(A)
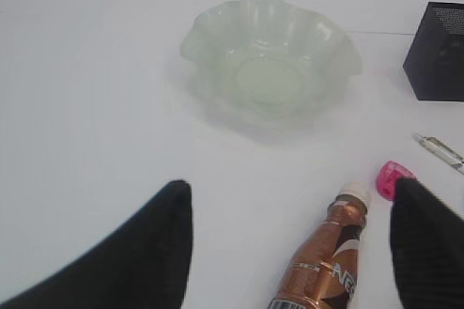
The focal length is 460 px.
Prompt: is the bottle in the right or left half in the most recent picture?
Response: Right.

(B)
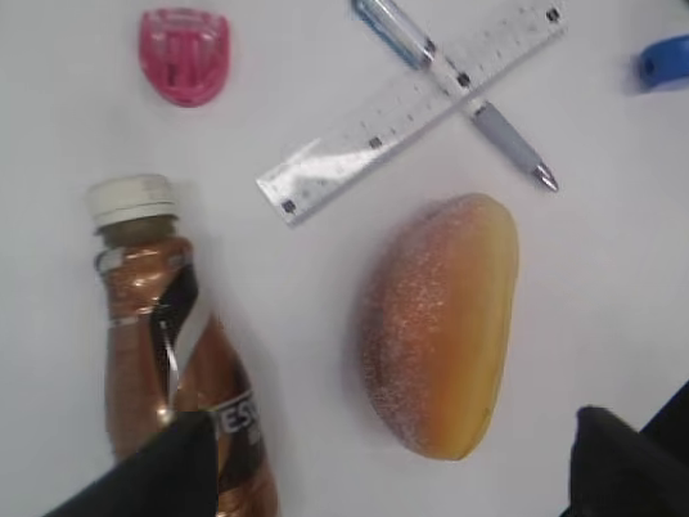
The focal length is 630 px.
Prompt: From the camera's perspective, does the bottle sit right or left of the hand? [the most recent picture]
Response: Left.

